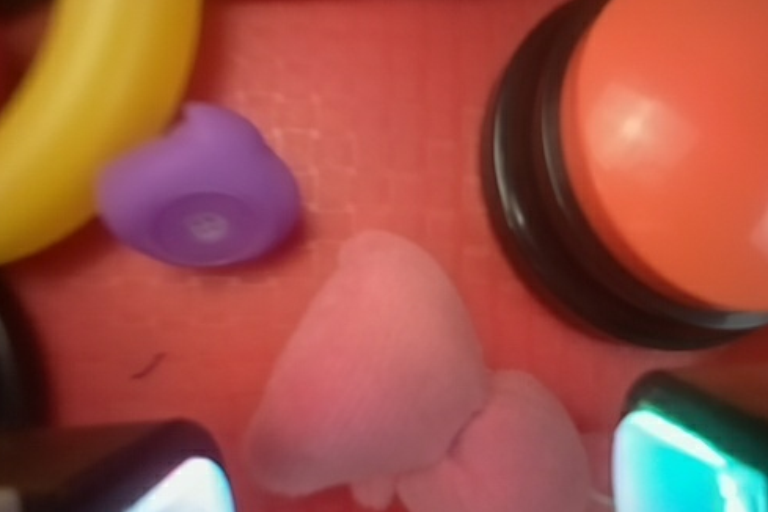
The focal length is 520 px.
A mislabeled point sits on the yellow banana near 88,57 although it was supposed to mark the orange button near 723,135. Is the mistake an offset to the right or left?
Left
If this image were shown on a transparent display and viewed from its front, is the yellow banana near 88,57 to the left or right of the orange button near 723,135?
Left
